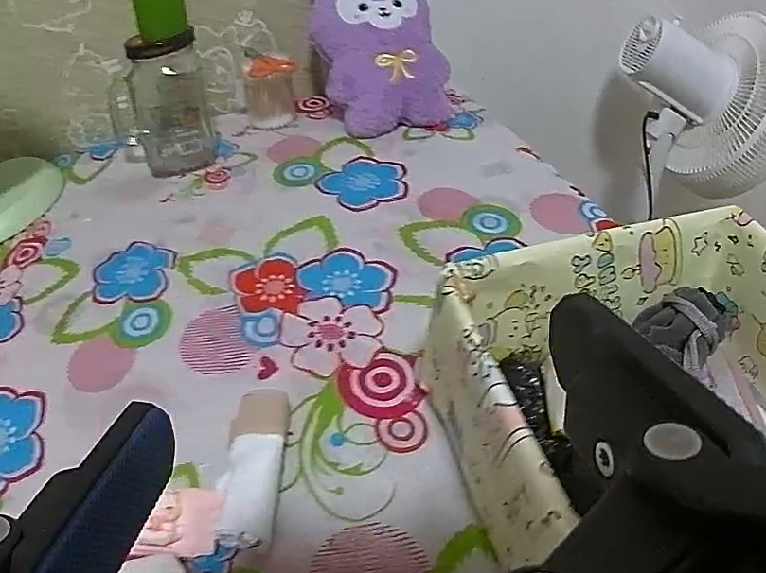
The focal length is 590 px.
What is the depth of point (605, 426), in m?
0.08
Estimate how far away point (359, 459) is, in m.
0.30
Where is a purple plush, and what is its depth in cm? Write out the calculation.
Position in the image: (369, 19)
Endpoints: (326, 58), (429, 31)
Size in pixels = √((429 - 326)² + (58 - 31)²) = 106 px
Physical size ≈ 11.5 cm
Distance from the camera = focal length × physical size / size in pixels = 590 × 11.5 / 106 = 64.0 cm
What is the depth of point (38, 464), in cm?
28.2
